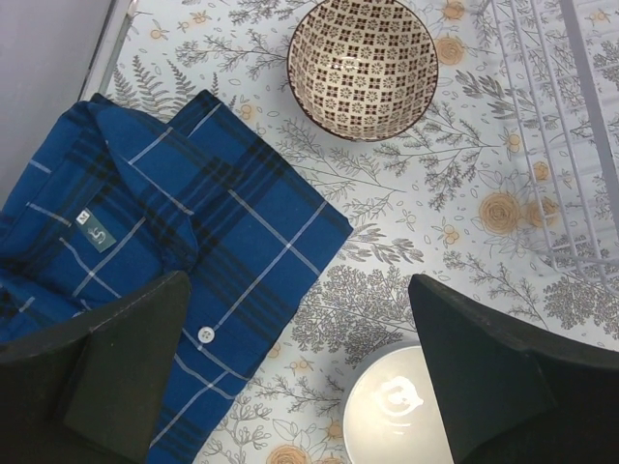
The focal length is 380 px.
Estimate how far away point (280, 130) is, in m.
0.345
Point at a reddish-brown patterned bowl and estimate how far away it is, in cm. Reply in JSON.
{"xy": [364, 63], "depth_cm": 33.6}
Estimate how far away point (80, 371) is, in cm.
7.8
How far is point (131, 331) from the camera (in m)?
0.100
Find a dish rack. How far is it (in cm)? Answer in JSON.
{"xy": [555, 52], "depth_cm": 36.1}
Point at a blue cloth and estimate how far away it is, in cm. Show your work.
Pixel: (191, 195)
Opposite edges: (26, 169), (272, 343)
Apparent size = √((272 - 26)² + (343 - 169)²) = 301 px
Real size ≈ 23.2 cm
Distance from the camera = focal length × real size / apparent size = 380 × 23.2 / 301 = 29.3 cm
